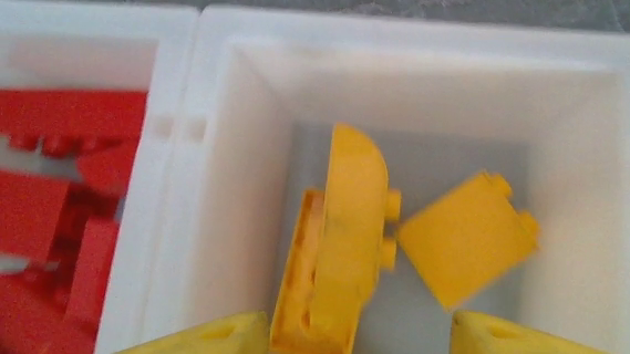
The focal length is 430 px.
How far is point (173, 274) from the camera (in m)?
0.10
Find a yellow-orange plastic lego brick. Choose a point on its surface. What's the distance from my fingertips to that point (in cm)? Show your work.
Where the fingertips would meet: at (360, 331), depth ≈ 9.3 cm
Yellow-orange plastic lego brick: at (468, 238), depth ≈ 14.4 cm
Ahead = object depth − fingertip depth = 14.4 − 9.3 = 5.1 cm
Right of the fingertips ≈ 3.6 cm
Down from the fingertips ≈ -1.2 cm
Total distance = √(ahead² + right² + down²) = √(5.1² + 3.6² + (-1.2)²) = 6.4 cm
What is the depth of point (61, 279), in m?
0.16
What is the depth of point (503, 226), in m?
0.14
